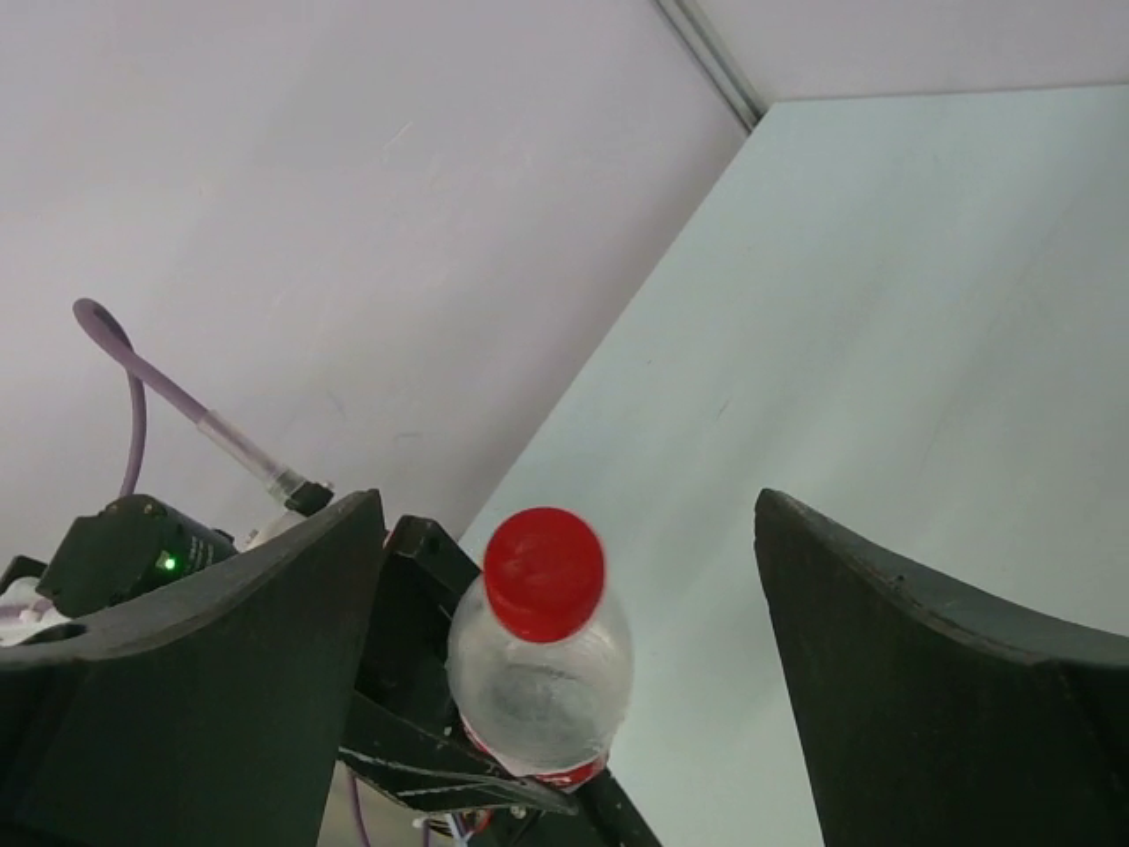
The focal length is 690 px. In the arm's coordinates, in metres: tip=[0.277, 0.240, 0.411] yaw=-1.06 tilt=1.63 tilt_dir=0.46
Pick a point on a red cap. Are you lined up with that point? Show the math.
Red cap: at (542, 563)
Spot straight below the gripper: (1052, 846)
Error right in the picture ≈ -0.023 m
Error up in the picture ≈ 0.004 m
Picture right, in the arm's axes = (cos(yaw), sin(yaw)) = (cos(-1.06), sin(-1.06)) = (0.489, -0.872)
Picture up, in the arm's axes = (-sin(yaw), cos(yaw)) = (0.872, 0.489)
Move = error right × picture right + error up × picture up = -0.023 × (0.489, -0.872) + 0.004 × (0.872, 0.489) = (-0.008, 0.022) m
Goal = tip + move = (0.277, 0.240) + (-0.008, 0.022) = (0.269, 0.262) m
Length of the move = √((-0.008)² + 0.022²) = 0.023 m
Lined up (within 0.02 m)? 0.023 ≥ 0.02, so no
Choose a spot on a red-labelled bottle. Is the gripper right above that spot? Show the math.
Red-labelled bottle: at (526, 666)
Spot straight below the gripper: (1052, 846)
Error right in the picture ≈ -0.076 m
Error up in the picture ≈ 0.011 m
Picture right, in the arm's axes = (cos(yaw), sin(yaw)) = (cos(-1.06), sin(-1.06)) = (0.489, -0.872)
Picture up, in the arm's axes = (-sin(yaw), cos(yaw)) = (0.872, 0.489)
Move = error right × picture right + error up × picture up = -0.076 × (0.489, -0.872) + 0.011 × (0.872, 0.489) = (-0.028, 0.072) m
Goal = tip + move = (0.277, 0.240) + (-0.028, 0.072) = (0.249, 0.312) m
Length of the move = √((-0.028)² + 0.072²) = 0.077 m
Lined up (within 0.02 m)? 0.077 ≥ 0.02, so no
